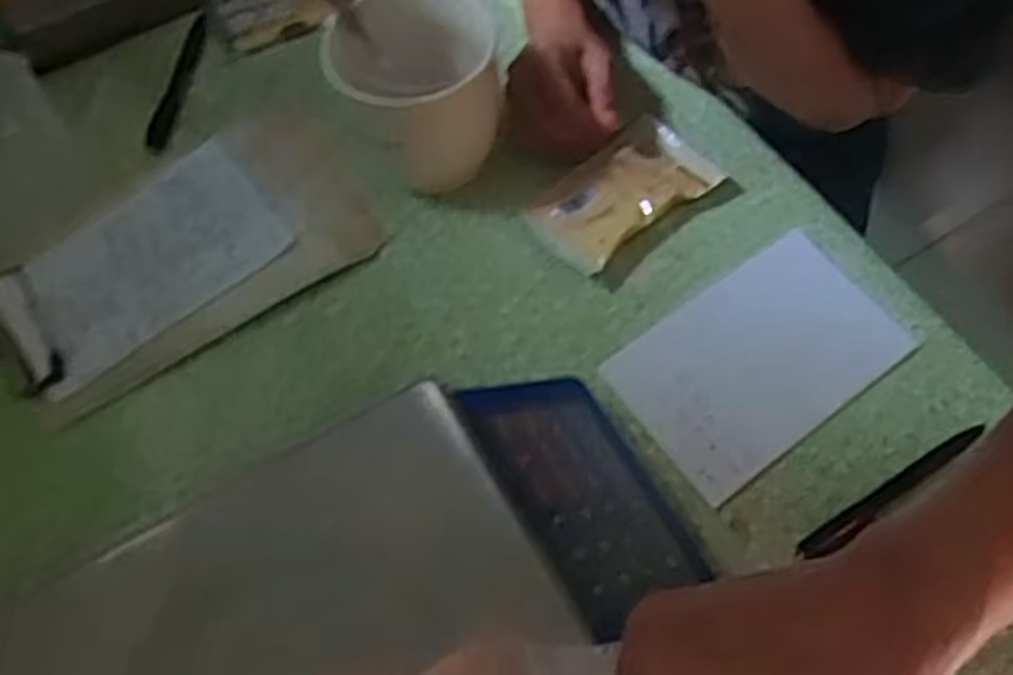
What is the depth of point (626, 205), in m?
0.65
